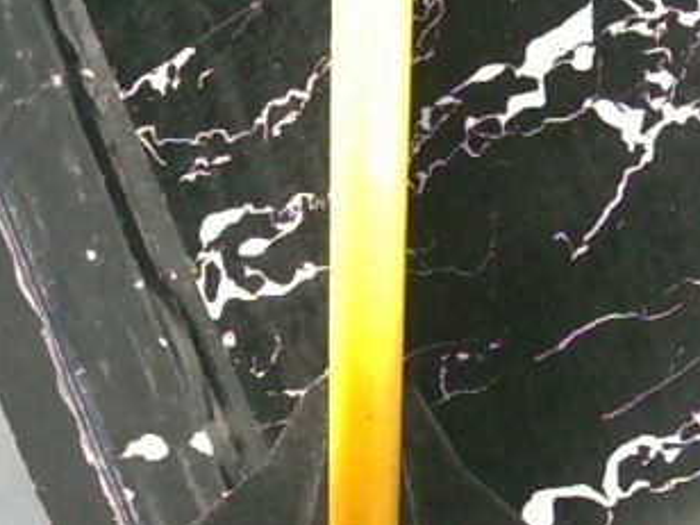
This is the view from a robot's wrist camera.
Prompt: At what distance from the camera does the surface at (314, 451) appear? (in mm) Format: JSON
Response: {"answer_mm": 111}

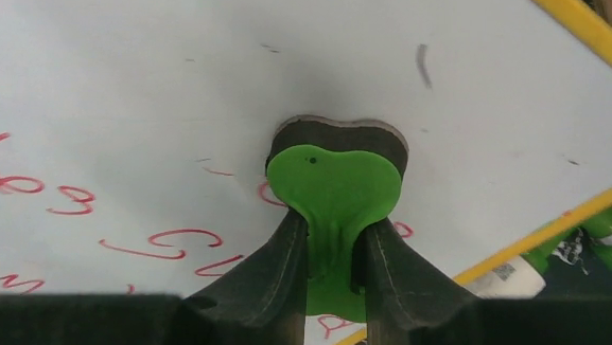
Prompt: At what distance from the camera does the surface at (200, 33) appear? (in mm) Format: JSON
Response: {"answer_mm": 113}

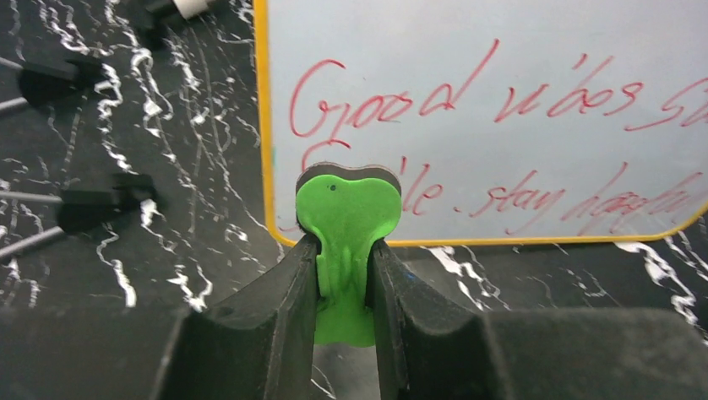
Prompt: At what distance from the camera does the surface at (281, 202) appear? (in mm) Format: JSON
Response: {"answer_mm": 236}

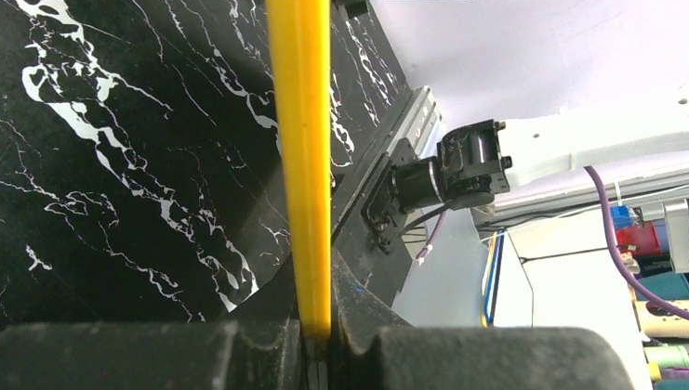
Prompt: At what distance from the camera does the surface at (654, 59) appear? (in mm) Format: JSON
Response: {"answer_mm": 625}

